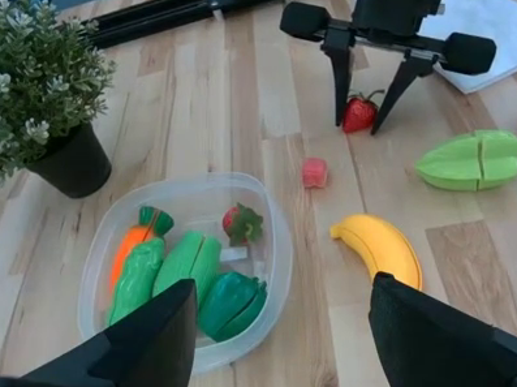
Which of the banana at (371, 236) or the small strawberry at (360, 114) sits with a smaller gap to the image's upper border?
A. the banana B. the small strawberry
B.
Suppose the image were accidentally flipped top-to-bottom. On which side of centre would the banana at (371, 236) then be, left or right?
A. right B. left
A.
If a banner gradually covered the image from the top down, which of the small strawberry at (360, 114) or the banana at (371, 236) would be hidden first?
A. the small strawberry B. the banana
A.
